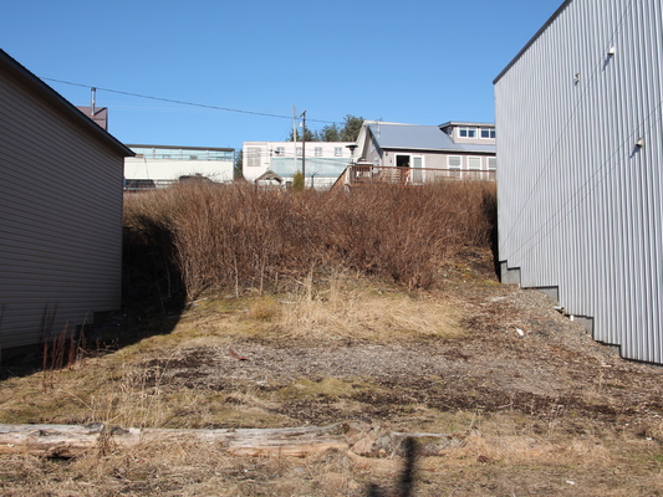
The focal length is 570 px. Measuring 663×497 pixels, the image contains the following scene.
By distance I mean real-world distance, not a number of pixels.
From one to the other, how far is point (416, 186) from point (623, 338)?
11.8 metres

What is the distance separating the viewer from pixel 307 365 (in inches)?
351

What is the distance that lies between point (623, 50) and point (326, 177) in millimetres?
36141

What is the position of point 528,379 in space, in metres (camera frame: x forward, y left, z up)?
(8.29, -2.83, -1.89)

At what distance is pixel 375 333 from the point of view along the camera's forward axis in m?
11.6

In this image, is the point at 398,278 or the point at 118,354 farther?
the point at 398,278

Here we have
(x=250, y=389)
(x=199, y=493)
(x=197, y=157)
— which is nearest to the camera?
(x=199, y=493)

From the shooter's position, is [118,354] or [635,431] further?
[118,354]

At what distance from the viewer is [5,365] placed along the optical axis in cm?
896

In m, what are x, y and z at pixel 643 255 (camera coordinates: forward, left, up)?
(9.32, -5.05, -0.11)

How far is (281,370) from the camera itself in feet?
28.1

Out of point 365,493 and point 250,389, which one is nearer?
point 365,493

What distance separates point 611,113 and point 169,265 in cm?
1183

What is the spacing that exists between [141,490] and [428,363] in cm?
585

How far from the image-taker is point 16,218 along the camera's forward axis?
9.92 m

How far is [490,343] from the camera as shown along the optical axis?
35.8 ft

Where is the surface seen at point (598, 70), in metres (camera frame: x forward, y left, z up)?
(10.82, -5.02, 3.35)

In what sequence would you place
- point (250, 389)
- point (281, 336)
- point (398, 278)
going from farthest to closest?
point (398, 278)
point (281, 336)
point (250, 389)

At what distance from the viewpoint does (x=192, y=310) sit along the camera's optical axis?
47.0 feet

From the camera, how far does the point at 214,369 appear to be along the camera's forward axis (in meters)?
8.55

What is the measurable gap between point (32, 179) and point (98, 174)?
3466 millimetres

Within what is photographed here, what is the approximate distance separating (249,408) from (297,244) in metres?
10.4

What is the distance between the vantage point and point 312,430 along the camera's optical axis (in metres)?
5.18
